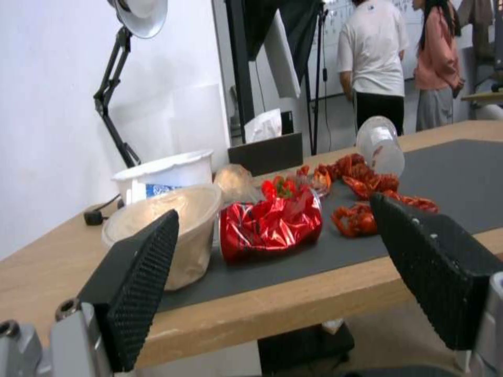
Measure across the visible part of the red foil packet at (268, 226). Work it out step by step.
Physical size ≈ 12.5 cm
Opposite edges: (220, 235), (321, 217)
Size in pixels = √((321 - 220)² + (235 - 217)²) = 103 px
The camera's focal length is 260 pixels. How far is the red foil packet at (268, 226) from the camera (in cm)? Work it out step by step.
Distance from the camera = focal length · physical size / size in pixels = 260 · 12.5 / 103 = 31.6 cm
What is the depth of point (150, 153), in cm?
84.2
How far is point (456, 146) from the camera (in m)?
0.612
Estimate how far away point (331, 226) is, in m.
0.364
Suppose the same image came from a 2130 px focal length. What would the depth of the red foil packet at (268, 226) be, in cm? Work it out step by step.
Distance from the camera = focal length · physical size / size in pixels = 2130 · 12.5 / 103 = 258.5 cm
